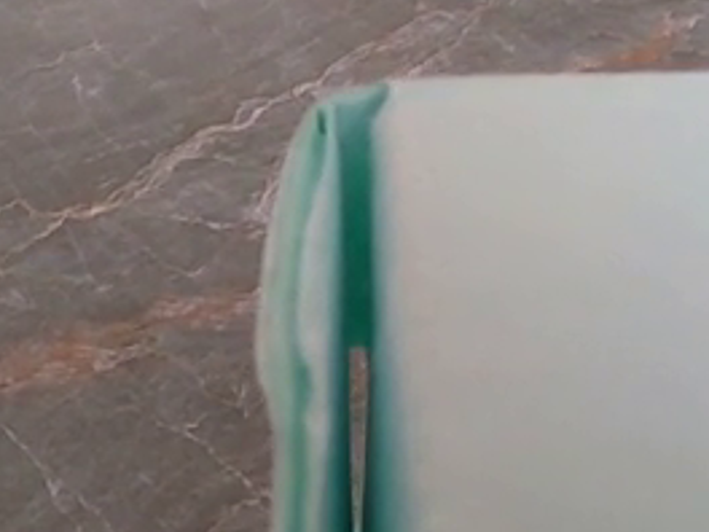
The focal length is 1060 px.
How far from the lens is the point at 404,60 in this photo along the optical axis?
223mm

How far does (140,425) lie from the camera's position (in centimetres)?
15.9

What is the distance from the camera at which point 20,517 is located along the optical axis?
0.147 m

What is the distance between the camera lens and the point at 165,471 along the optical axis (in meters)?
0.154

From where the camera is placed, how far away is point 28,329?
17.0 cm

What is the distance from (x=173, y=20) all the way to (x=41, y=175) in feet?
0.172

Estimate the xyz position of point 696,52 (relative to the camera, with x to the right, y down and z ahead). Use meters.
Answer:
(0.074, -0.046, 0.232)

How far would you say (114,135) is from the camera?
20.3 centimetres

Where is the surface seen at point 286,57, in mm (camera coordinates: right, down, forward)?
(-14, -42, 222)

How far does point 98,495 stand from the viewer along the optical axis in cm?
15.0

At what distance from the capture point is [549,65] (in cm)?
22.6

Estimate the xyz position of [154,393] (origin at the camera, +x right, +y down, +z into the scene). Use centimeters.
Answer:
(-3.1, 2.0, 16.3)

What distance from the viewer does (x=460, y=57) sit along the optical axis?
225 millimetres
